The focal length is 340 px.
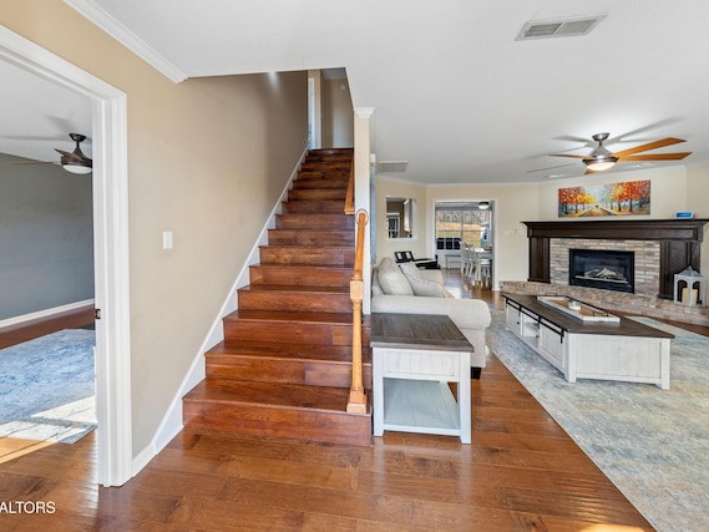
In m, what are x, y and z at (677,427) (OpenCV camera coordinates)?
(2.09, 1.05, 2.30)

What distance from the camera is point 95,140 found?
5.29 ft

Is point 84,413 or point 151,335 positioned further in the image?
point 84,413

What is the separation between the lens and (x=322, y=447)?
203 centimetres

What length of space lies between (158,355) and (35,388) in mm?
1731

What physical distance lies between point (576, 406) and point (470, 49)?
2541mm

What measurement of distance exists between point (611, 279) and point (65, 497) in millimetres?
7536

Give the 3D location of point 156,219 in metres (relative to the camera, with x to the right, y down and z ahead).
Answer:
(-1.15, -0.27, 1.92)

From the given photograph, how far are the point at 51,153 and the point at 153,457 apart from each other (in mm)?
4801

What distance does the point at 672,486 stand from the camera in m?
1.77

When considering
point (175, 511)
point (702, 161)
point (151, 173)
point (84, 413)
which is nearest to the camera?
point (175, 511)

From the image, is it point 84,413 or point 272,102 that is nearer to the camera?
point 84,413

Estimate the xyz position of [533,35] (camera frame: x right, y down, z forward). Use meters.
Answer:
(0.97, -1.25, 1.88)

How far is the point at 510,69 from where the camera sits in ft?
7.52

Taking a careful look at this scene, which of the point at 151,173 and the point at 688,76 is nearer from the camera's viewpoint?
the point at 151,173

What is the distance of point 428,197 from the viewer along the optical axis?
7.50 meters

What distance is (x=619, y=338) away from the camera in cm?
289

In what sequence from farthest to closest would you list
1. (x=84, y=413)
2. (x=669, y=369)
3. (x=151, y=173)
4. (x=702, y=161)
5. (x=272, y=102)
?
(x=702, y=161) > (x=272, y=102) > (x=669, y=369) > (x=84, y=413) > (x=151, y=173)

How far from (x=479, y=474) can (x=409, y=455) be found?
0.37 metres

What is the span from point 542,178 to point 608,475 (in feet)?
19.7

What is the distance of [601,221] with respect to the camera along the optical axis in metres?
6.18

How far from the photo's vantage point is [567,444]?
6.91 ft

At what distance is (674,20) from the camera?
1774 mm
